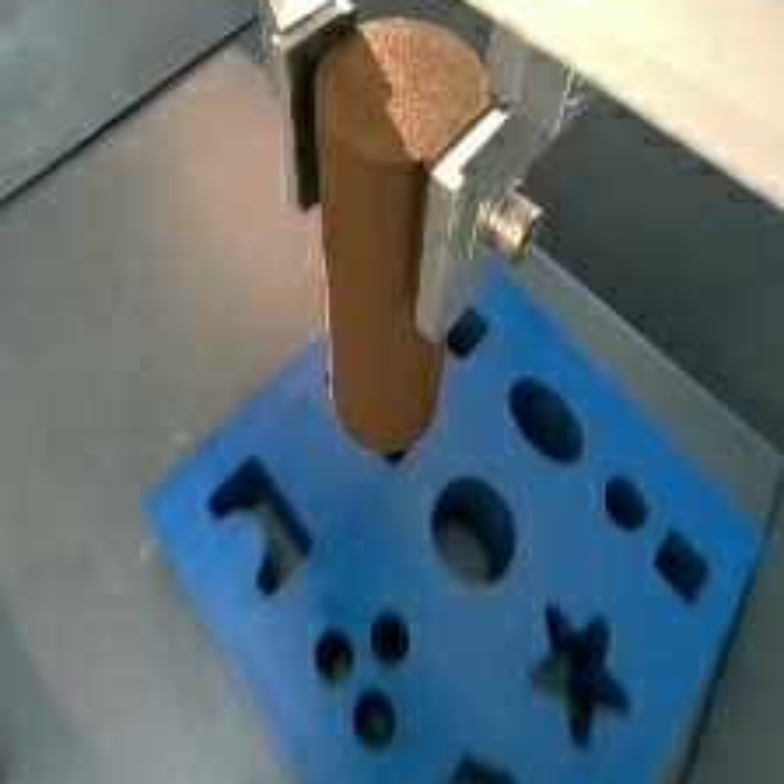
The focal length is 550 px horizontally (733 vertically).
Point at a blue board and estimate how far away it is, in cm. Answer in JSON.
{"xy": [540, 593], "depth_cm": 26.4}
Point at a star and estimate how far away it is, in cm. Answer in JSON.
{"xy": [575, 666], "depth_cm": 28.3}
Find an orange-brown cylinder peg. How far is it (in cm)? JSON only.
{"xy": [390, 96], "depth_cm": 11.8}
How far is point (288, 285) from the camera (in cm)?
39.4
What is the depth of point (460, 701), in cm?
24.3
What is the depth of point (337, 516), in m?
0.276
